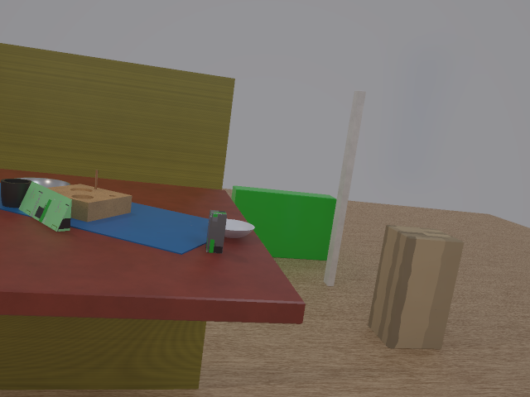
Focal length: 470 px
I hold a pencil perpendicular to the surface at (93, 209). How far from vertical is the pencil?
about 90 degrees
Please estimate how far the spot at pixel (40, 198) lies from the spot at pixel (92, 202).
about 7.8cm
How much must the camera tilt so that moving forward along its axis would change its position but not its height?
about 10 degrees
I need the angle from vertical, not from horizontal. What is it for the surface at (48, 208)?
about 22 degrees
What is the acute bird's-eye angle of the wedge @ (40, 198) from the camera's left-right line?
about 43 degrees
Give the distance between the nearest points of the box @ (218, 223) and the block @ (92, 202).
about 20.3cm
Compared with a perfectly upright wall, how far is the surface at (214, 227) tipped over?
about 0 degrees
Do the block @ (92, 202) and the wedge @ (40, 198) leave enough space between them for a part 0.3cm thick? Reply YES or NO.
YES
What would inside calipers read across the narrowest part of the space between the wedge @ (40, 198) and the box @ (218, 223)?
about 20.1cm
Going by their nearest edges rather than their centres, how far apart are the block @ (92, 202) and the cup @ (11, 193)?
about 0.5cm
